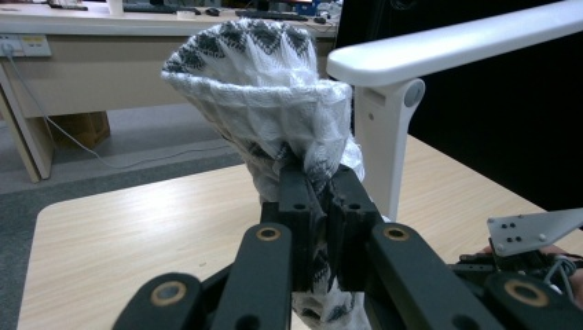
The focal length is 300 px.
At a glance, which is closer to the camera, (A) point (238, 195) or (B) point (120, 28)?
(A) point (238, 195)

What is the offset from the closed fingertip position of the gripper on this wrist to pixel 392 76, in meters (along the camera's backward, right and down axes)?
(-0.023, 0.037, -0.048)

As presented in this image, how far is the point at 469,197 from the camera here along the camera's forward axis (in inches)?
22.91

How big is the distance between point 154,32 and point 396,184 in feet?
4.89

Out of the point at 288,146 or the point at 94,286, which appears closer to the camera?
the point at 288,146

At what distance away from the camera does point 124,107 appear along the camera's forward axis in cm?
149.1

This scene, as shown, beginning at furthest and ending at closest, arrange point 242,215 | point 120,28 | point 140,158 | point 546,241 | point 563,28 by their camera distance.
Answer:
point 140,158 → point 120,28 → point 242,215 → point 546,241 → point 563,28

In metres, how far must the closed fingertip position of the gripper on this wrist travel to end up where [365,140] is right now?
0.09

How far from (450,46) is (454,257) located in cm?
38.5

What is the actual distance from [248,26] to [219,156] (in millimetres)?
1781

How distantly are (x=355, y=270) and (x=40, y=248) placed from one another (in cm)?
45.8

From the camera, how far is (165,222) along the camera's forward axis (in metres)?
0.44

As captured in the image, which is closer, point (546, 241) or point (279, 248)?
point (279, 248)

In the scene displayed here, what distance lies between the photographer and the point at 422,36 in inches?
6.54

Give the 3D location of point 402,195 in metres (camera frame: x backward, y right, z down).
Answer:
(-0.560, 0.208, 0.058)

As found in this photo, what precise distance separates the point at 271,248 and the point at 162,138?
2.06 m

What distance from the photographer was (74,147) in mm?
1736

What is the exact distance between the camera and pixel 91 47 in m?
1.28

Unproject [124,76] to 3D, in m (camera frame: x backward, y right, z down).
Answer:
(-1.412, -0.795, -0.424)

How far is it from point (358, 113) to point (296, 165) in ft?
0.30

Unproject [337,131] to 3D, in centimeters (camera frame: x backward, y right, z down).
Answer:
(-9.8, 1.5, -1.1)

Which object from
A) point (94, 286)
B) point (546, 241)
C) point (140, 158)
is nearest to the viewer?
point (546, 241)

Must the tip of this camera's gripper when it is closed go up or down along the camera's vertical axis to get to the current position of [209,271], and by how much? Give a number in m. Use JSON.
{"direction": "down", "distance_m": 0.128}

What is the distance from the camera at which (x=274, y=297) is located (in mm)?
52

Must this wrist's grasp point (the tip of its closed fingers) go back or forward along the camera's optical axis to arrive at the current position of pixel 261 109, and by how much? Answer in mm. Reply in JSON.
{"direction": "back", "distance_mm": 20}

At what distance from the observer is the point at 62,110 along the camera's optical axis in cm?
136.7

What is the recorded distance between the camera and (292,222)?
7.7 centimetres
